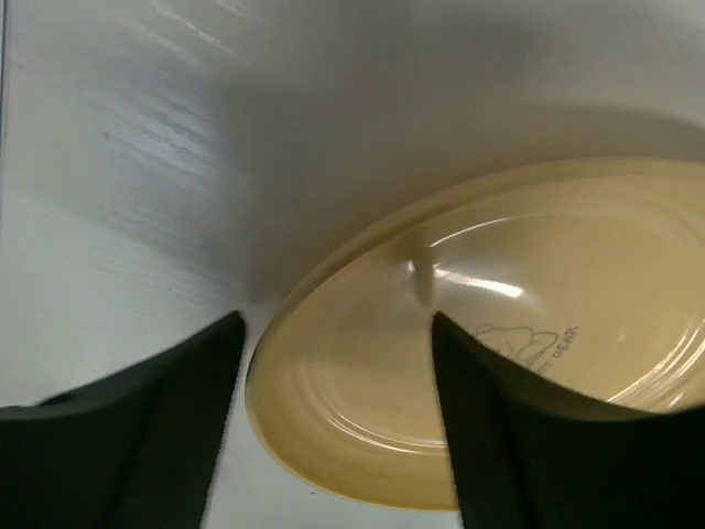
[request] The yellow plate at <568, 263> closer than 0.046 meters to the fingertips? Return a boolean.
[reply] false
